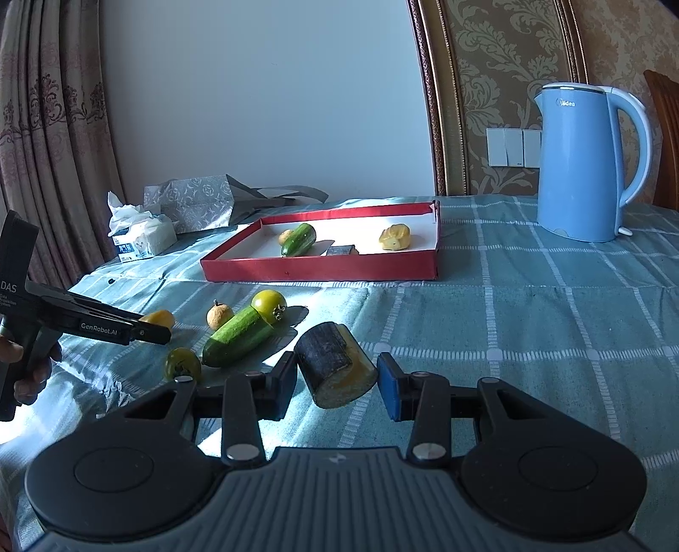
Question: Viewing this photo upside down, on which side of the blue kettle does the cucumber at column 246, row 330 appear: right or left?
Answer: right

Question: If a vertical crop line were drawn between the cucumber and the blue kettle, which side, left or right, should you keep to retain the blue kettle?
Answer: right

